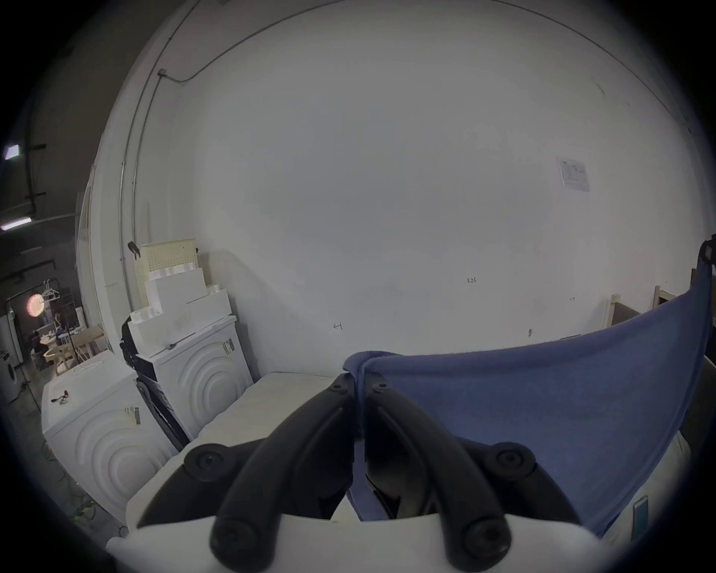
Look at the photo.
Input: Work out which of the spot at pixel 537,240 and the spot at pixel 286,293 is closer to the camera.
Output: The spot at pixel 537,240
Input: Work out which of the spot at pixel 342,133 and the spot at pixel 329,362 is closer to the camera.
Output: The spot at pixel 342,133
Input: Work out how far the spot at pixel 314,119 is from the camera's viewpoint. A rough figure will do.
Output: About 0.85 metres
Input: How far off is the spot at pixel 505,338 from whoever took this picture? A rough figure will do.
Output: About 0.85 metres
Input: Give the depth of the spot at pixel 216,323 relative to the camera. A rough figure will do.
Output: About 0.97 metres
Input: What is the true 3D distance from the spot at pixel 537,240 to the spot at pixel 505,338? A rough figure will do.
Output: About 0.49 metres
